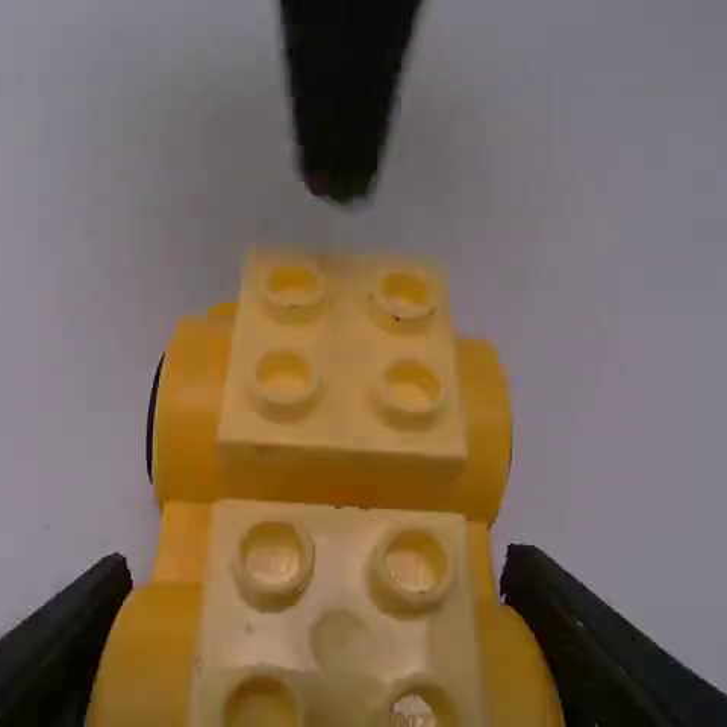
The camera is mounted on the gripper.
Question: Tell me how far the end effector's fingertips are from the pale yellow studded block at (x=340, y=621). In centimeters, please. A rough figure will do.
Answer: 3

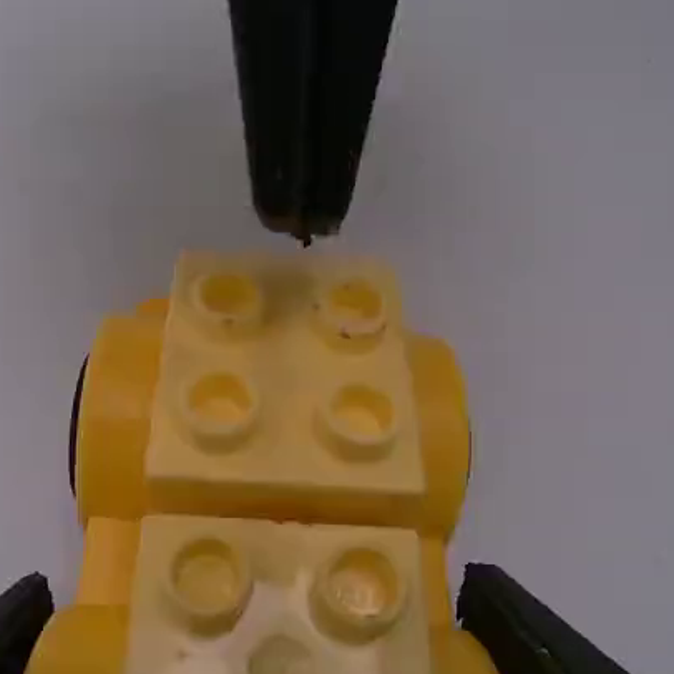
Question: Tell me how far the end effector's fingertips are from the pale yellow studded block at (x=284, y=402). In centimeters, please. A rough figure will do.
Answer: 4

